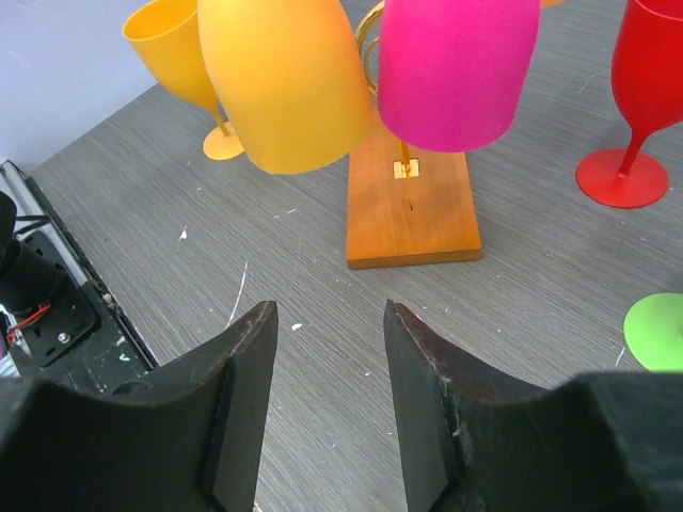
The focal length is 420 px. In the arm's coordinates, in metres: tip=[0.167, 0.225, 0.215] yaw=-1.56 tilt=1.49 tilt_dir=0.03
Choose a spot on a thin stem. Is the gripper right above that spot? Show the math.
Thin stem: pixel (638, 139)
Going straight down, the gripper lands at: (394, 438)
Gap right in the picture ≈ 0.226 m
Gap up in the picture ≈ 0.210 m
Picture right, in the arm's axes = (cos(yaw), sin(yaw)) = (cos(-1.56), sin(-1.56)) = (0.011, -1.000)
Picture up, in the arm's axes = (-sin(yaw), cos(yaw)) = (1.000, 0.011)
Move = gap right × picture right + gap up × picture up = 0.226 × (0.011, -1.000) + 0.210 × (1.000, 0.011) = (0.212, -0.224) m
Target = tip + move = (0.167, 0.225) + (0.212, -0.224) = (0.379, 0.001) m
Length of the move = √(0.212² + (-0.224)²) = 0.308 m
Lined up (within 0.02 m)? 0.308 ≥ 0.02, so no
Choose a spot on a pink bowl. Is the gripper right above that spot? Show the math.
Pink bowl: pixel (454, 56)
Going straight down, the gripper lands at: (394, 438)
Gap right in the picture ≈ 0.063 m
Gap up in the picture ≈ 0.126 m
Picture right, in the arm's axes = (cos(yaw), sin(yaw)) = (cos(-1.56), sin(-1.56)) = (0.011, -1.000)
Picture up, in the arm's axes = (-sin(yaw), cos(yaw)) = (1.000, 0.011)
Move = gap right × picture right + gap up × picture up = 0.063 × (0.011, -1.000) + 0.126 × (1.000, 0.011) = (0.127, -0.062) m
Target = tip + move = (0.167, 0.225) + (0.127, -0.062) = (0.294, 0.163) m
Length of the move = √(0.127² + (-0.062)²) = 0.141 m
Lined up (within 0.02 m)? 0.141 ≥ 0.02, so no
